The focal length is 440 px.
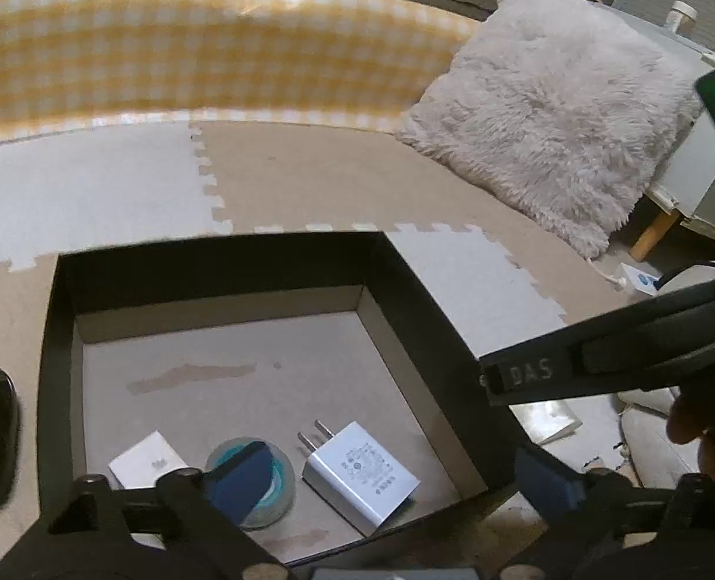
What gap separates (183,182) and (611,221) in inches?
21.22

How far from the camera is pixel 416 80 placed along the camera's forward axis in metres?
0.625

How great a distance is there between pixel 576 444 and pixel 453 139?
0.463 meters

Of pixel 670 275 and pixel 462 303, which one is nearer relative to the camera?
pixel 462 303

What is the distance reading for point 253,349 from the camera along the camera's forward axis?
0.854 ft

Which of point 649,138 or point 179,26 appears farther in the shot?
point 649,138

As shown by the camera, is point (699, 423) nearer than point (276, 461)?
Yes

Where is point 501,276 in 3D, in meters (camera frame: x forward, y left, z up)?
(0.415, -0.142, 0.015)

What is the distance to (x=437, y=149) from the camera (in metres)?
0.617

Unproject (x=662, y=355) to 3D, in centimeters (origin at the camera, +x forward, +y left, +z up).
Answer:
(8.7, -7.5, -1.4)

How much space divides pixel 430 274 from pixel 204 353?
0.211m

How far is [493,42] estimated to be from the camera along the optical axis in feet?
1.789

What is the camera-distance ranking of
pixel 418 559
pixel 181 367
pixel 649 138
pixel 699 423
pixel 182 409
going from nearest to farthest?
pixel 699 423
pixel 418 559
pixel 182 409
pixel 181 367
pixel 649 138

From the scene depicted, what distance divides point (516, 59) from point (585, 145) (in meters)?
0.157

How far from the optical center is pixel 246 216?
0.382 meters

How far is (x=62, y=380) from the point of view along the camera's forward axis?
17.1cm

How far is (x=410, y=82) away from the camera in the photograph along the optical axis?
2.055 feet

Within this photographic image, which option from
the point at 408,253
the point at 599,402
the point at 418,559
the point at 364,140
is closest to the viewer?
the point at 418,559

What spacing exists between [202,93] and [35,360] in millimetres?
435

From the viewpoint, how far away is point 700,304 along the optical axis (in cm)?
8.1

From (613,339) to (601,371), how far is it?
10mm

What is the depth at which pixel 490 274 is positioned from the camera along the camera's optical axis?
1.352 feet

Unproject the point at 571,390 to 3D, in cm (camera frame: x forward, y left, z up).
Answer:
(11.2, -6.1, -2.8)
